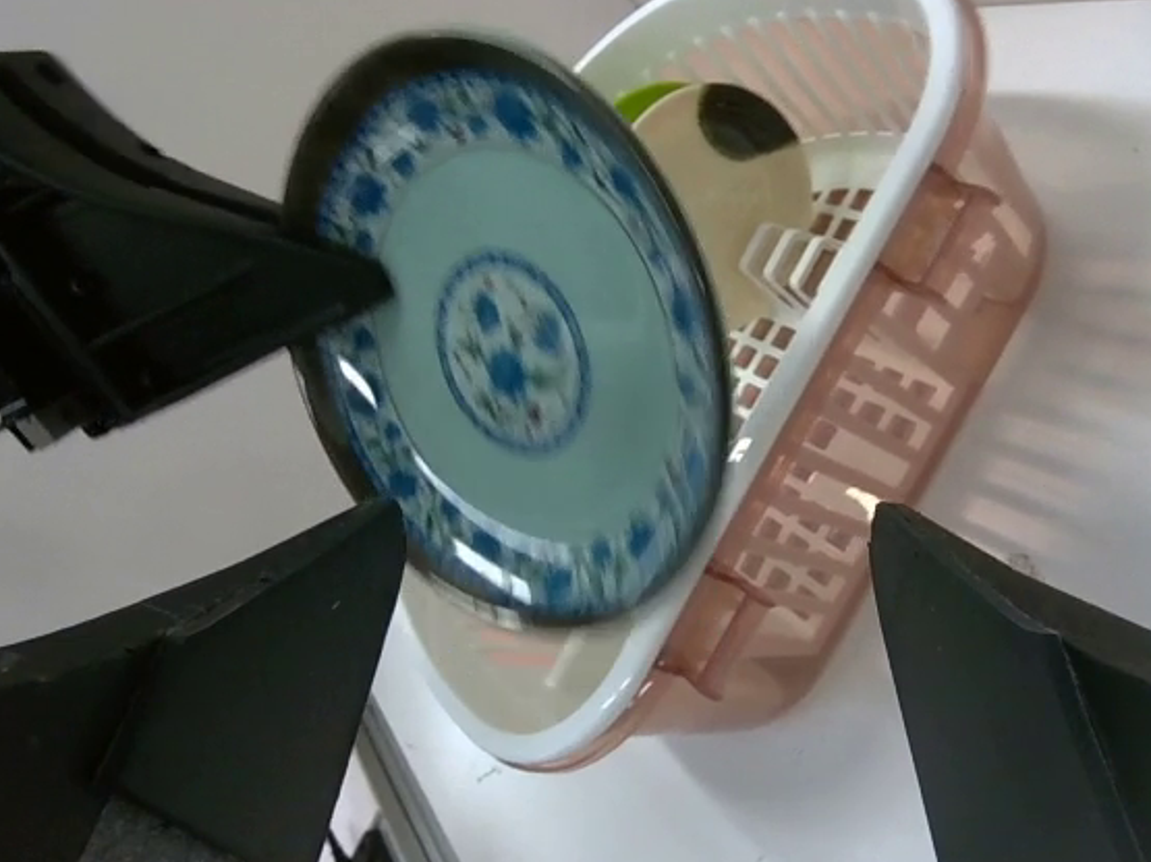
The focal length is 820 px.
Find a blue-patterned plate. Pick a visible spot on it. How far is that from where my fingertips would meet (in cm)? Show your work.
Where the fingertips would meet: pixel (633, 519), depth ~ 14.9 cm
Blue-patterned plate: pixel (534, 398), depth ~ 20.8 cm
Ahead = object depth - fingertip depth = 20.8 - 14.9 = 5.9 cm
Right of the fingertips ~ -2.8 cm
Down from the fingertips ~ -2.3 cm
Distance = sqrt(ahead**2 + right**2 + down**2) = sqrt(5.9**2 + (-2.8)**2 + (-2.3)**2) = 6.9 cm
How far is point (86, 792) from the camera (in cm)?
6.9
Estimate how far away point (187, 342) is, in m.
0.23
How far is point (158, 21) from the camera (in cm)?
57.7
